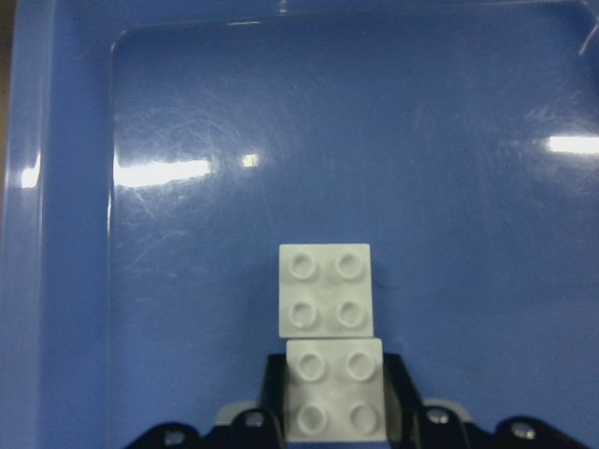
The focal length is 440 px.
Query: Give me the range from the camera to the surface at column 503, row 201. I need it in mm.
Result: Maybe 176 millimetres.
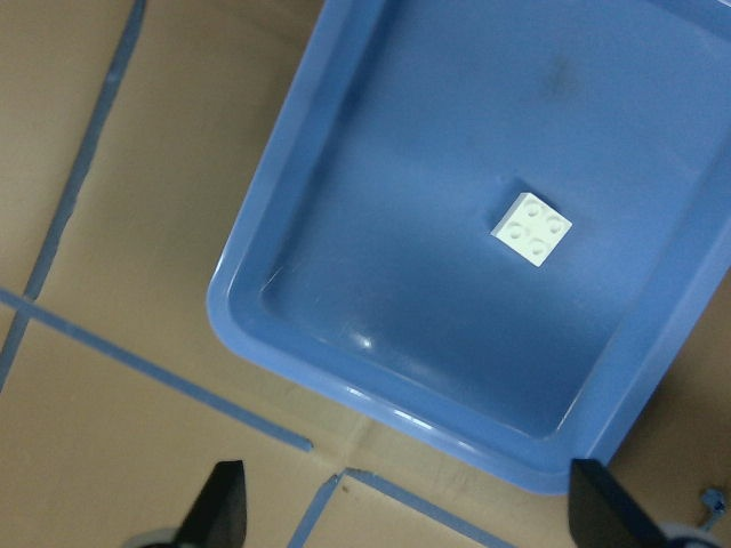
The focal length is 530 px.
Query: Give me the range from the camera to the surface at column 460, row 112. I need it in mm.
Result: Maybe 324 millimetres.
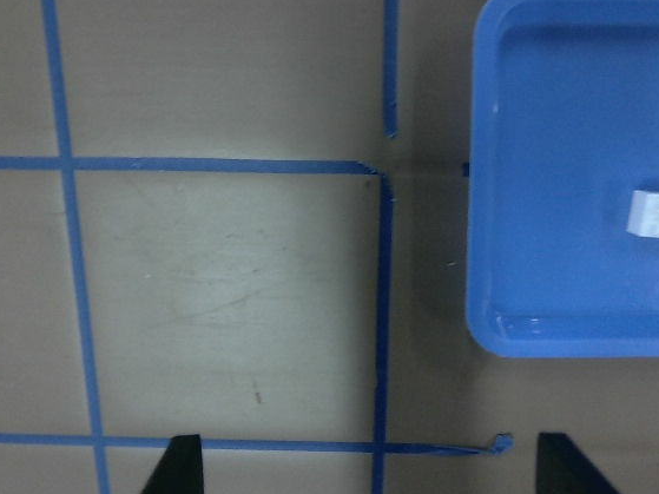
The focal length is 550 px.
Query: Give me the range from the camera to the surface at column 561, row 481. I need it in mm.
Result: Maybe 130 millimetres.
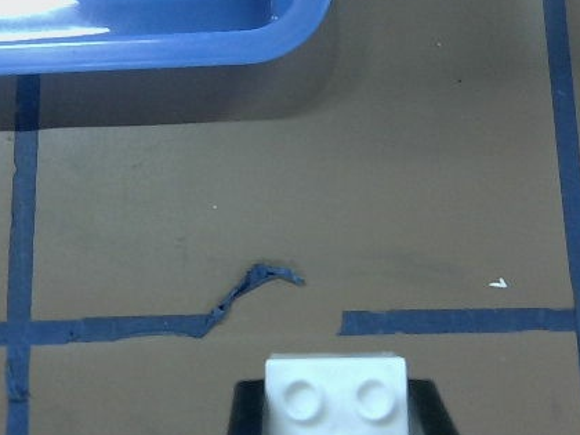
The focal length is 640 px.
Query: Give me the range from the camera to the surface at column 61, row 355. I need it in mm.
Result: Maybe 268 millimetres.
